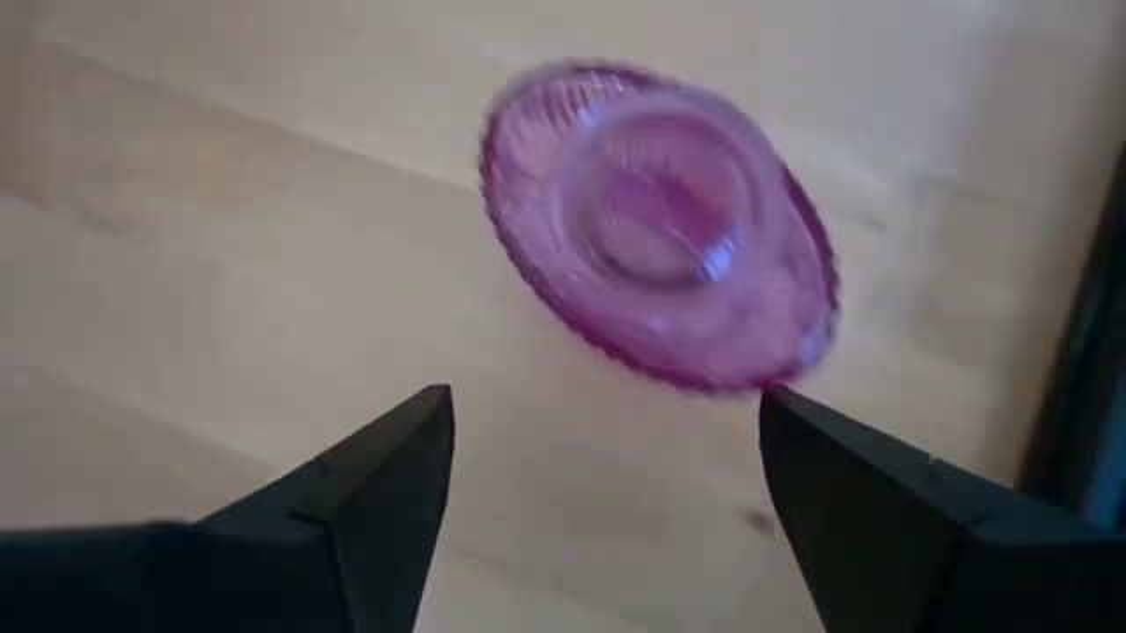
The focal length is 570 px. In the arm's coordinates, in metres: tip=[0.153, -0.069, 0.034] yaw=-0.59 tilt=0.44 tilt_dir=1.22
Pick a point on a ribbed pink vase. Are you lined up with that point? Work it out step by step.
Ribbed pink vase: pixel (655, 217)
Going straight down, the gripper lands at: (618, 391)
Gap right in the picture ≈ 0.007 m
Gap up in the picture ≈ 0.031 m
Picture right, in the arm's axes = (cos(yaw), sin(yaw)) = (cos(-0.59), sin(-0.59)) = (0.831, -0.556)
Picture up, in the arm's axes = (-sin(yaw), cos(yaw)) = (0.556, 0.831)
Move = gap right × picture right + gap up × picture up = 0.007 × (0.831, -0.556) + 0.031 × (0.556, 0.831) = (0.023, 0.022) m
New position = tip + move = (0.153, -0.069) + (0.023, 0.022) = (0.176, -0.047) m
Distance to move = √(0.023² + 0.022²) = 0.032 m
Lined up (within 0.02 m)? 0.032 ≥ 0.02, so no
